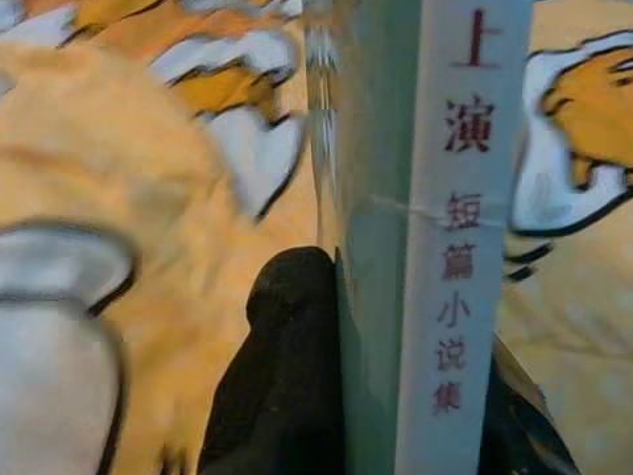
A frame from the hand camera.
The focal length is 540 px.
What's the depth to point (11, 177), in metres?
0.290 m
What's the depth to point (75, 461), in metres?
0.225 m
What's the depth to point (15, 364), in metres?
0.236 m
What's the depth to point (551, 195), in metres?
0.314 m
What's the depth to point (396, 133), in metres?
0.050 m
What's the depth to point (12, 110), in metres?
0.331 m
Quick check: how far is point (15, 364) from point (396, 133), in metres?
0.243 m
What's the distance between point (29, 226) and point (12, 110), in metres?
0.104 m
